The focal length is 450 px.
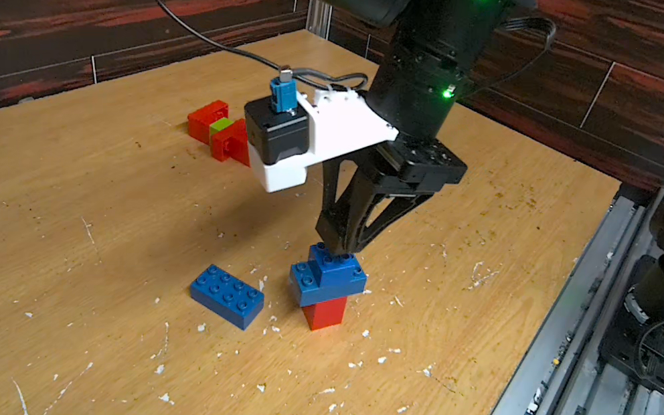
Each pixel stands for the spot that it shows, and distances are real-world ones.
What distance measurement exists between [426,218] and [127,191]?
0.367m

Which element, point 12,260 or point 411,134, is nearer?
point 411,134

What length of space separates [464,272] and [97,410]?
38.4 cm

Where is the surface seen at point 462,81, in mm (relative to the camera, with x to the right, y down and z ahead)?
(81, -73, 283)

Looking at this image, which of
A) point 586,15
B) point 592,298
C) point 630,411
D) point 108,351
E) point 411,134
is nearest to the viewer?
point 411,134

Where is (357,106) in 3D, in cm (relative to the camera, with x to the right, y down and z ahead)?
(1.6, -6.1, 29.1)

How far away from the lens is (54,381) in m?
0.346

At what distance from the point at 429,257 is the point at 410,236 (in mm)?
34

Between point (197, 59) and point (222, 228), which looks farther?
point (197, 59)

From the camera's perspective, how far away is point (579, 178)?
0.723m

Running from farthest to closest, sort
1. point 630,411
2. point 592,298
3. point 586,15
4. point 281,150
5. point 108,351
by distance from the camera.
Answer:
1. point 586,15
2. point 592,298
3. point 630,411
4. point 108,351
5. point 281,150

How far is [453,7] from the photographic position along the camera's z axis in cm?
26.0

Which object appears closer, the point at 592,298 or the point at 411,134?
the point at 411,134

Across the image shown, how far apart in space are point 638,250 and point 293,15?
732 mm

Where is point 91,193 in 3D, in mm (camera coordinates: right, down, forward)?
(-277, -15, 504)

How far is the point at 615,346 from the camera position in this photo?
18.37 inches

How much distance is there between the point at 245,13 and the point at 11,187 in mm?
526

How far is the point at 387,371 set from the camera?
41.1 cm

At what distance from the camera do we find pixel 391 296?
1.557 ft

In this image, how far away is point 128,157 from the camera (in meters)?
0.565

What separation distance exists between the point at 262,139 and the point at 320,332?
23.1cm

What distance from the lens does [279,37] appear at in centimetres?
94.6

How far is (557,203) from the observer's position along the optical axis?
66.2 centimetres
